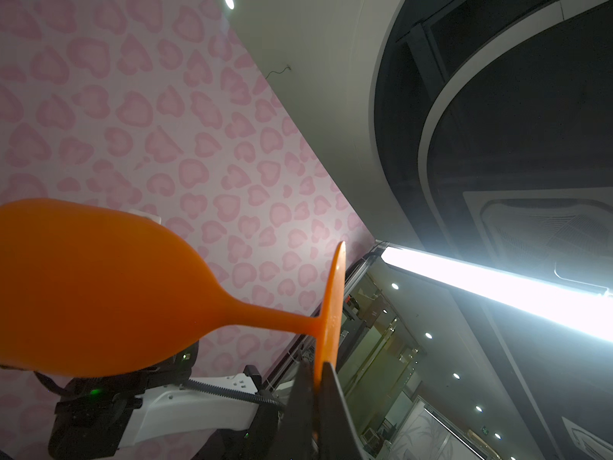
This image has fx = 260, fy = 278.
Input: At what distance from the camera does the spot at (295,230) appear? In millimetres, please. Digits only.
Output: 796
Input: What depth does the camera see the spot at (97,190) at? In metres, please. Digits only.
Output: 0.579
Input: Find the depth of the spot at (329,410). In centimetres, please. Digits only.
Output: 7.1
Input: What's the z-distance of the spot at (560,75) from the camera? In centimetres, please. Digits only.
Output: 134.8
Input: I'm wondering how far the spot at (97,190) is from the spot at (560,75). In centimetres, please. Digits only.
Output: 211.5
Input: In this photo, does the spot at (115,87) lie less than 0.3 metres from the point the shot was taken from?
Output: nope
